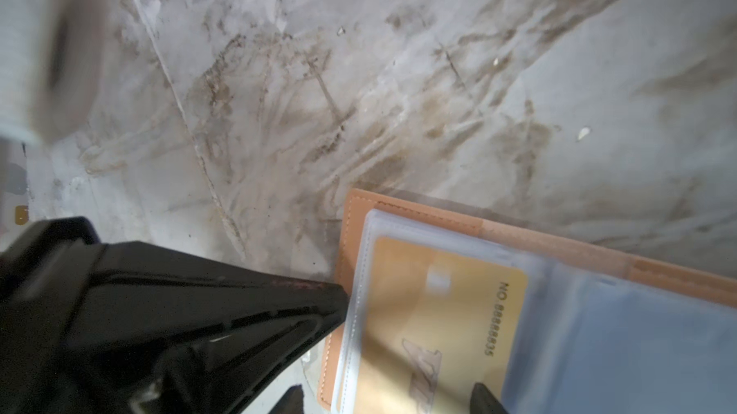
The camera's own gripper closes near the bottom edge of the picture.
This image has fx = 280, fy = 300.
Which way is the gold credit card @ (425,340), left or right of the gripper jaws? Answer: right
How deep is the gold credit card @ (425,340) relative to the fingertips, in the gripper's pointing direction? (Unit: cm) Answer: 1.6 cm
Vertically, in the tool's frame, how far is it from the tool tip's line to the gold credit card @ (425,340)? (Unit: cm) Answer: 1.0 cm up
